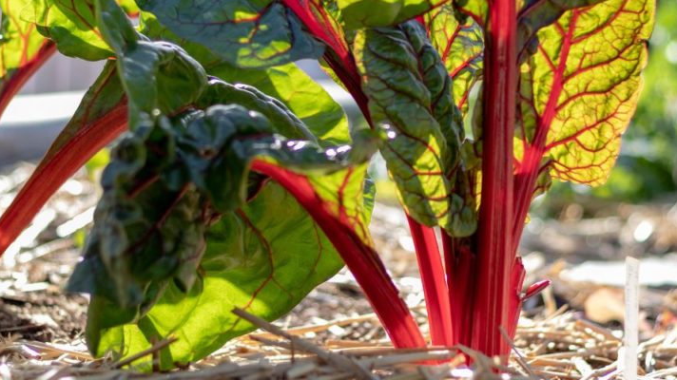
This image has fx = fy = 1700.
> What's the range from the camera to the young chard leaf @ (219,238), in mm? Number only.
1047
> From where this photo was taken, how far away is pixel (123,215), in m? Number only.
0.929
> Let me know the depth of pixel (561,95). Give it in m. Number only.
1.142
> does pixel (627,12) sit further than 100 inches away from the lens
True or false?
false
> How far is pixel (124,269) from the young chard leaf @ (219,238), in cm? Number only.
12.6
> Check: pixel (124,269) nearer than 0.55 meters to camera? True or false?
false
